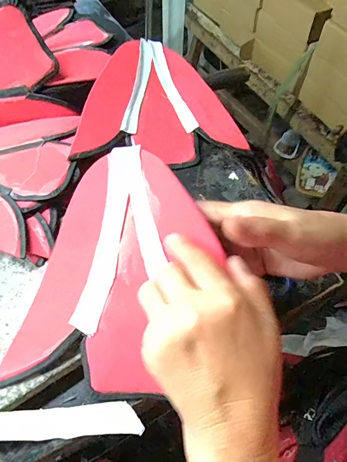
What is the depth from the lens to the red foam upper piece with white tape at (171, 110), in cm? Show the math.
Edges: (71, 147), (249, 147)
Real size parallel to the image plane ≈ 25.3 cm
Size in pixels = 249 − 71 = 178 px
Focal length ≈ 330 px
Depth = focal length × real size / size in pixels = 330 × 25.3 / 178 = 46.9 cm
